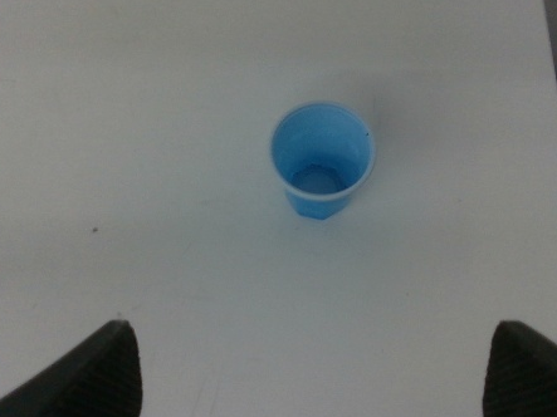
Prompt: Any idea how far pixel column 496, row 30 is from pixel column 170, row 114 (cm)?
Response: 29.1 centimetres

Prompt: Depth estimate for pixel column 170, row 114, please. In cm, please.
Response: 47.5 centimetres

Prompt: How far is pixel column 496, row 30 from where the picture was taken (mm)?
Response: 501 millimetres

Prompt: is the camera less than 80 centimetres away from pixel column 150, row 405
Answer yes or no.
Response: Yes

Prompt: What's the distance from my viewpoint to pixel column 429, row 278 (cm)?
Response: 41.9 centimetres

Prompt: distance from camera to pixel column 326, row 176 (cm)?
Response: 45.1 centimetres

